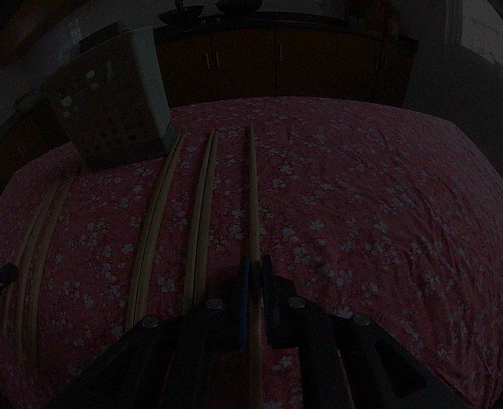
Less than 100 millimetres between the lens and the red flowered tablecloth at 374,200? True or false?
False

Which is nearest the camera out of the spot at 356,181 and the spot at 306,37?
The spot at 356,181 is closer.

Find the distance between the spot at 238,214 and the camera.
Somewhere near 160 millimetres.

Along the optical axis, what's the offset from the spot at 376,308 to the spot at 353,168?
About 89 millimetres.

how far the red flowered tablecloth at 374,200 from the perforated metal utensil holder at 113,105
The distance is about 266 millimetres.

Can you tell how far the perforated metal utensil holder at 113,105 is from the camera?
160 millimetres, roughly.

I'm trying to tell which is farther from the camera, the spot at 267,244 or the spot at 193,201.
the spot at 193,201

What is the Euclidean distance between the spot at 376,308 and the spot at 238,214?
About 121 millimetres.

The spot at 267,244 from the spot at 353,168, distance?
I get 124 millimetres.

